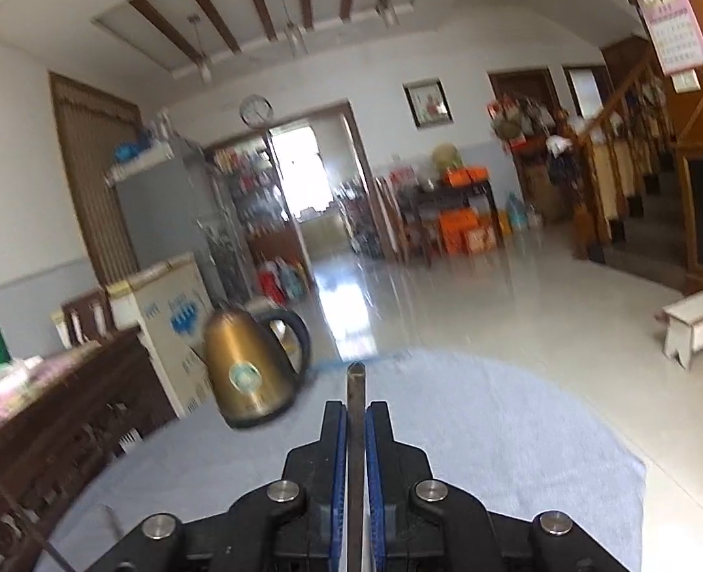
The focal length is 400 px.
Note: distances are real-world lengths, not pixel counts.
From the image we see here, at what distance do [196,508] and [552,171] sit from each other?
123.88 inches

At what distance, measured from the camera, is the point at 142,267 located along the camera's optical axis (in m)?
2.939

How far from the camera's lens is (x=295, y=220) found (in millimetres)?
4781

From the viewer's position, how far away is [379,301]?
11.243 feet

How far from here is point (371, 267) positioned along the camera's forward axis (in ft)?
15.652

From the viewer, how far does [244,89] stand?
432.2 centimetres

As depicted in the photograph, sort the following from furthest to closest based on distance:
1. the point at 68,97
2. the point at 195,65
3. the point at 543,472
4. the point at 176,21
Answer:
the point at 195,65, the point at 176,21, the point at 68,97, the point at 543,472

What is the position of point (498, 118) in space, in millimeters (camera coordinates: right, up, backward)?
(1838, 2116, -4497)

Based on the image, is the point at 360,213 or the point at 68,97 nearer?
the point at 68,97

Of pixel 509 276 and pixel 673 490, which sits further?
pixel 509 276

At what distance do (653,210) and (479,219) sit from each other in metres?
2.068

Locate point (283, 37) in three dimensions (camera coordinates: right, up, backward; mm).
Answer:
(-706, 2610, -3586)

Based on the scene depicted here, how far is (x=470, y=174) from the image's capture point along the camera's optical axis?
3.966 metres

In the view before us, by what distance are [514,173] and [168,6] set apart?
4265mm

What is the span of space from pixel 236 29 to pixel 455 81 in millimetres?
2688

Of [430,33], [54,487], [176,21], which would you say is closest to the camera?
[54,487]

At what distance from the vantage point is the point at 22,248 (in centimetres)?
164.9

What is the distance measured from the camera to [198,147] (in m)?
3.265

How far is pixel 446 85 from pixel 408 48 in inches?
26.07

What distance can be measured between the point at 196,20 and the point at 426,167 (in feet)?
10.029

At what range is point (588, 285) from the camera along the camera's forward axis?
2.388 metres

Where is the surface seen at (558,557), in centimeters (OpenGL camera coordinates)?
(3.9, -4.9, -5.4)
